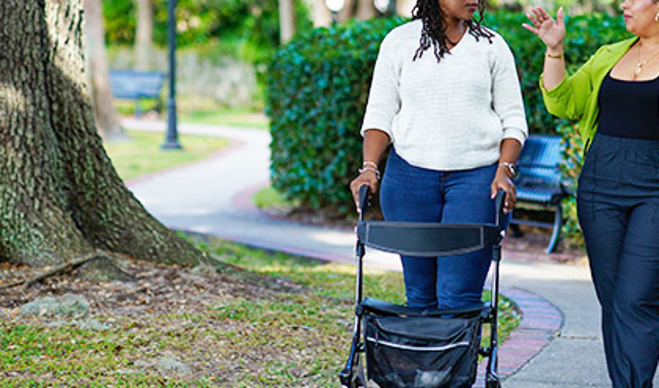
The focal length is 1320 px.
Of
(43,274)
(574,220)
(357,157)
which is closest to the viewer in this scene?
(43,274)

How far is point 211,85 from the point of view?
32.9m

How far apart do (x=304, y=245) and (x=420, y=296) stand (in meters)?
5.82

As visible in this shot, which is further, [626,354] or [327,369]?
[327,369]

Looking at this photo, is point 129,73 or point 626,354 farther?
point 129,73

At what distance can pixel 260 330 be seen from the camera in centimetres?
676

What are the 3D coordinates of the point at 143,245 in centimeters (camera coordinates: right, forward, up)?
(-112, 800, -31)

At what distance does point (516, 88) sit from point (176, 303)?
9.54 feet

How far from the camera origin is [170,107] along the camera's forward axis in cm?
2019

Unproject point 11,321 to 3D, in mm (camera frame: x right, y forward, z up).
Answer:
(-1592, 6651, -638)

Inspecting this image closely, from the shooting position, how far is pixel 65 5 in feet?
25.5

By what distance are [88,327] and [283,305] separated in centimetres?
123

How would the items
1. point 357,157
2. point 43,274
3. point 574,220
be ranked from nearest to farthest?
point 43,274 < point 574,220 < point 357,157

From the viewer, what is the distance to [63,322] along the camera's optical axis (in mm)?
6673

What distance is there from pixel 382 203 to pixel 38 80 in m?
3.24

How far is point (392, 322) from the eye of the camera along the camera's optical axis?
4.67 m

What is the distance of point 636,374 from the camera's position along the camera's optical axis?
15.9 feet

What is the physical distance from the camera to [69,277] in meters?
7.35

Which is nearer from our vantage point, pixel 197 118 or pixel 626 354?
pixel 626 354

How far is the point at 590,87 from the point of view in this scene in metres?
4.97

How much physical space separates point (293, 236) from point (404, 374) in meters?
6.81

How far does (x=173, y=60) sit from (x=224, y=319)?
14.0 meters

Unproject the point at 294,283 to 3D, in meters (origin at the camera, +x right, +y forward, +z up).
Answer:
(-0.22, 8.42, -0.57)
